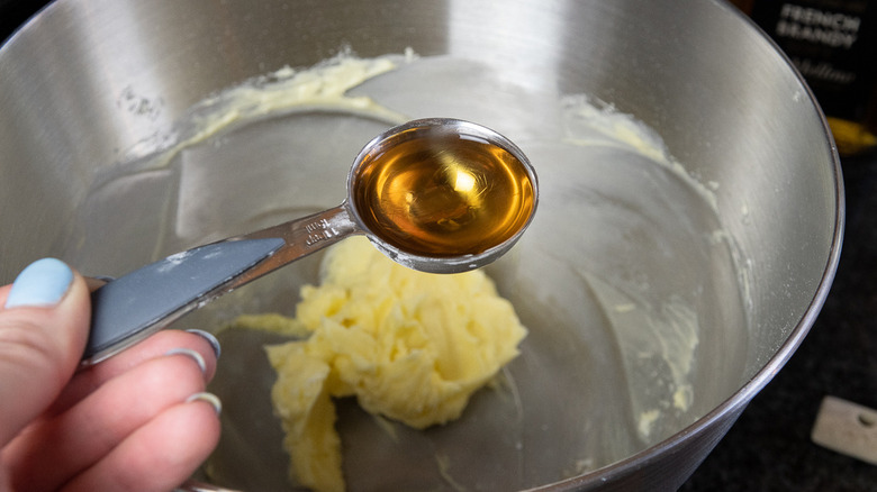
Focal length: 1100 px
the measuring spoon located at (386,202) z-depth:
29.4 centimetres.
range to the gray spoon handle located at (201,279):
25.0 centimetres.
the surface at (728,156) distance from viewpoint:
33.0 centimetres.
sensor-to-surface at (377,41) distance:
36.6 centimetres.
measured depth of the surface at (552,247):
38.2 centimetres.
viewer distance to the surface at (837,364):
35.5 centimetres.
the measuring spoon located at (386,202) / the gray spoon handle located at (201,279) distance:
6.3 centimetres.
